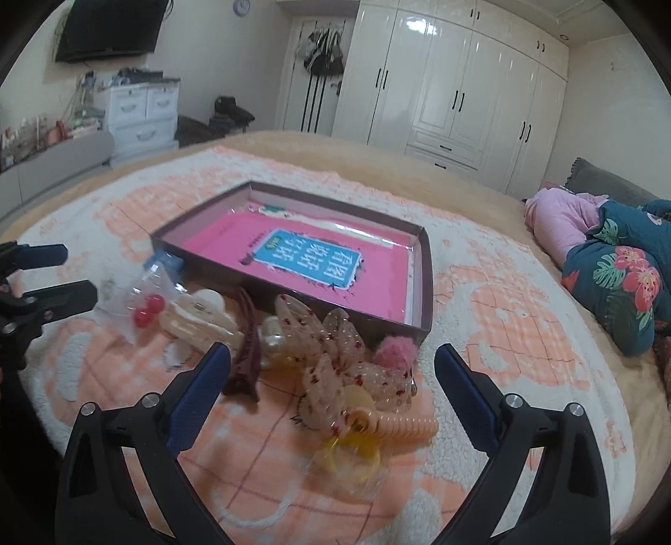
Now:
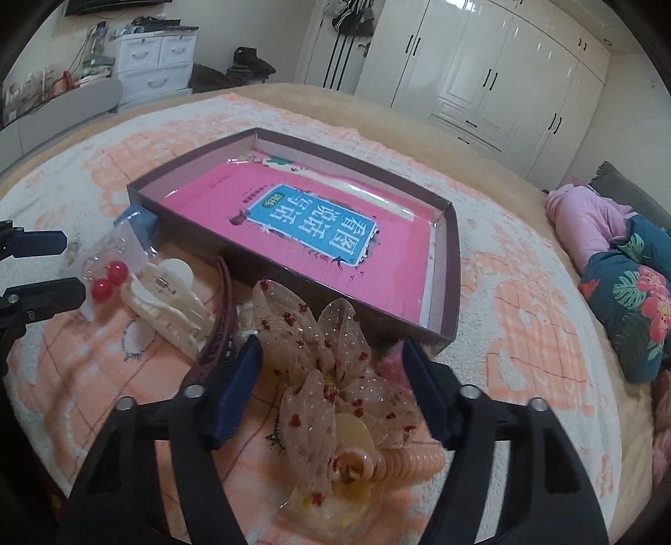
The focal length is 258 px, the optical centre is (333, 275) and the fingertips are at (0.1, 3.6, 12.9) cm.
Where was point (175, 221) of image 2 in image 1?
[198, 261]
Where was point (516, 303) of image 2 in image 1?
[493, 303]
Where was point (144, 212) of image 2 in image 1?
[170, 256]
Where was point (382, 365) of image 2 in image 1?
[376, 356]
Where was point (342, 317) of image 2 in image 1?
[340, 321]
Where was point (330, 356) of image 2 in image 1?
[334, 348]
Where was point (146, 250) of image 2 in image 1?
[176, 286]
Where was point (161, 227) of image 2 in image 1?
[187, 268]
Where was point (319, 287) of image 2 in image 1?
[321, 302]
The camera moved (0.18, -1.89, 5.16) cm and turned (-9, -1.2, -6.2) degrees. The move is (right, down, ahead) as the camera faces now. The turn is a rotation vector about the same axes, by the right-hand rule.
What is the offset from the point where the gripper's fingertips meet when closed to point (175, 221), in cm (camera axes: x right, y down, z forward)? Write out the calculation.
Match in image 1: (198, 261)
Lens distortion: too large to triangulate
Estimated depth ≈ 16.7 cm
Right of the camera ≈ -12.0 cm
Down from the camera ≈ -4.1 cm
From the fingertips = (right, down, depth) - fingertips = (-12.0, -4.1, 16.7) - (0.1, 3.6, 12.9) = (-12.1, -7.7, 3.8) cm
Between the fingers? no
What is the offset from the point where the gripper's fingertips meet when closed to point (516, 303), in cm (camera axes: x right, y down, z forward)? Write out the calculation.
Match in image 1: (493, 303)
Lens distortion: too large to triangulate
Estimated depth ≈ 25.8 cm
Right of the camera ≈ 22.6 cm
Down from the camera ≈ 3.4 cm
From the fingertips = (right, down, depth) - fingertips = (22.6, 3.4, 25.8) - (0.1, 3.6, 12.9) = (22.5, -0.2, 12.9) cm
Between the fingers? no
